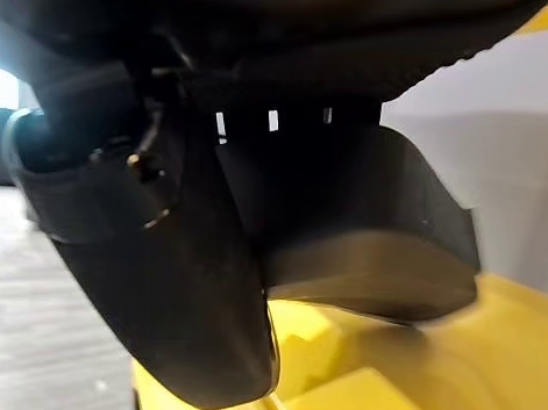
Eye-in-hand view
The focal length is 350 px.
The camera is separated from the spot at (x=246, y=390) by 80 mm.
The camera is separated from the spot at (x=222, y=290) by 64 mm.
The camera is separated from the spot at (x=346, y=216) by 88 mm.
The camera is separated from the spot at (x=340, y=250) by 86 mm.
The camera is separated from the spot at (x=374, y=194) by 93 mm.
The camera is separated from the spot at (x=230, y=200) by 68 mm.
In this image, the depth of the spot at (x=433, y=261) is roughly 114 mm.
